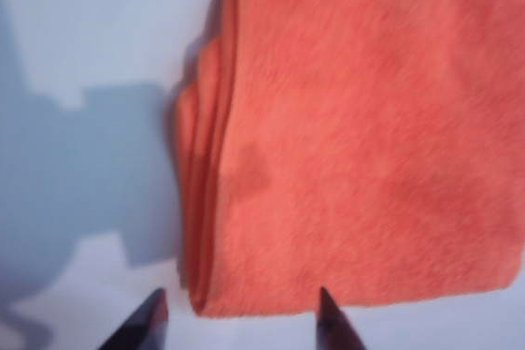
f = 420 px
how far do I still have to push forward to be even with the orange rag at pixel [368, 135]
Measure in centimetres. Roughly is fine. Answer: ~9 centimeters
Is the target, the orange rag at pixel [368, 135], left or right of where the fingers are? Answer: right
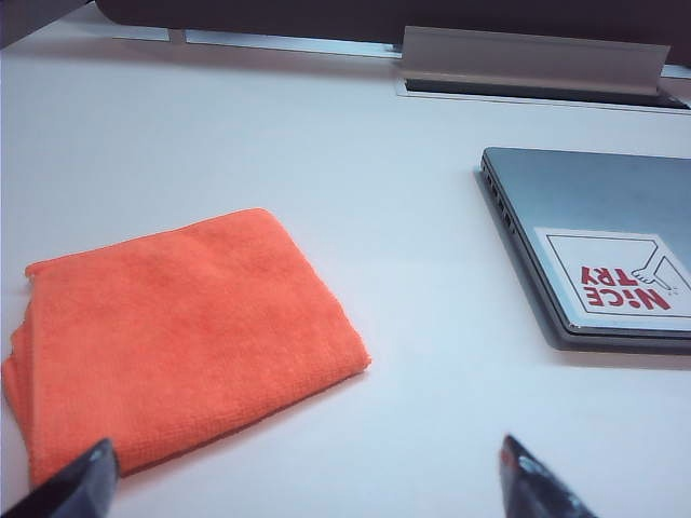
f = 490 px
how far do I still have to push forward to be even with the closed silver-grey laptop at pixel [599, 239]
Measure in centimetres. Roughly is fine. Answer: ~24 centimeters
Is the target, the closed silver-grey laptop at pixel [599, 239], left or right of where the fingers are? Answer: right
